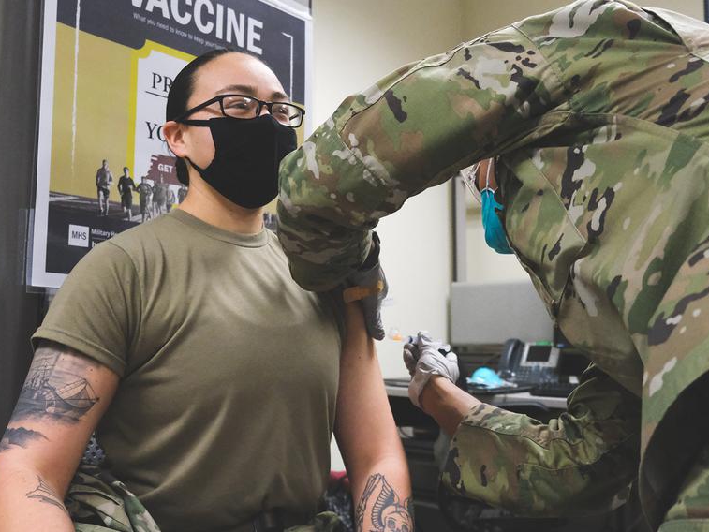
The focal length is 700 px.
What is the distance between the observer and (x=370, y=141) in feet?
2.72

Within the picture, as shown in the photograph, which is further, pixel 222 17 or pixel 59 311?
pixel 222 17

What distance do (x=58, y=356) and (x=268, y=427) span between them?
37cm

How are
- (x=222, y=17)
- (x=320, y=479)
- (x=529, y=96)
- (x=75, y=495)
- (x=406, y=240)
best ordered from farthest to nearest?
(x=406, y=240), (x=222, y=17), (x=320, y=479), (x=75, y=495), (x=529, y=96)

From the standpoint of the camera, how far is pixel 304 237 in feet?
3.17

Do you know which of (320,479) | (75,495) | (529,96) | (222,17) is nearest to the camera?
(529,96)

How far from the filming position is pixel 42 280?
137 centimetres

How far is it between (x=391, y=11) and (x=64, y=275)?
2682mm

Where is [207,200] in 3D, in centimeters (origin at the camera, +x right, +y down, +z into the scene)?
(-29, -13, 141)

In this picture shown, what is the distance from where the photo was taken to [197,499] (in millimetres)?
1179

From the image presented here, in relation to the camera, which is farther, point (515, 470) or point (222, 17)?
point (222, 17)

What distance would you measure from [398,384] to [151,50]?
174cm

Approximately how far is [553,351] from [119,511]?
2.35m

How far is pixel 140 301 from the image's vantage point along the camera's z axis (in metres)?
1.20

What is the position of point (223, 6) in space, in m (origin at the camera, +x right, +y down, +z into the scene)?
(-0.32, -0.64, 1.74)

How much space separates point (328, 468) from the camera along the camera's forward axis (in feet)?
4.58

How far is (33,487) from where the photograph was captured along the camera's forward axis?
100cm

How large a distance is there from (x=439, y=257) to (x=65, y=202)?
8.46ft

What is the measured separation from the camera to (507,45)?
80 cm

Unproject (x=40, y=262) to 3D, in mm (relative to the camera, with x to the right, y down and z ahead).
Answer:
(-608, -6, 1364)

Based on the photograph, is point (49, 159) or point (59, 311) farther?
point (49, 159)

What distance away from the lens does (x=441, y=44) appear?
399cm

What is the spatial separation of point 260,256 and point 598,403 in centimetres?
70
